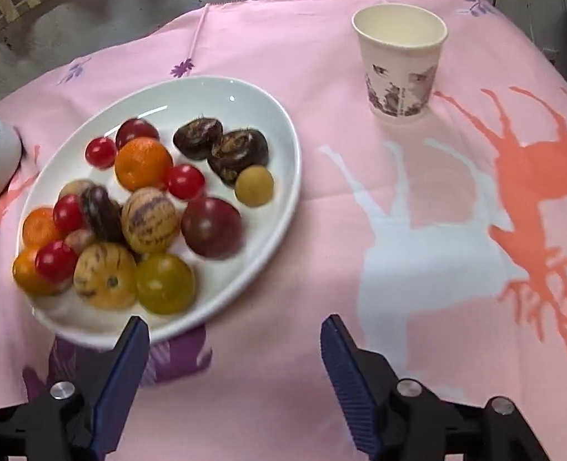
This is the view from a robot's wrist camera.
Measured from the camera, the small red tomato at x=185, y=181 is 23.8 centimetres away.
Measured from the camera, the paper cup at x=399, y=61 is 20.6 centimetres away.
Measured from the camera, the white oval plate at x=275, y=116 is 25.6 centimetres away.
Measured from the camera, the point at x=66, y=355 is 20.9 centimetres away.
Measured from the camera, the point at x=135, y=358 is 9.2 centimetres away.
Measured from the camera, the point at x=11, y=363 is 20.8 centimetres away.
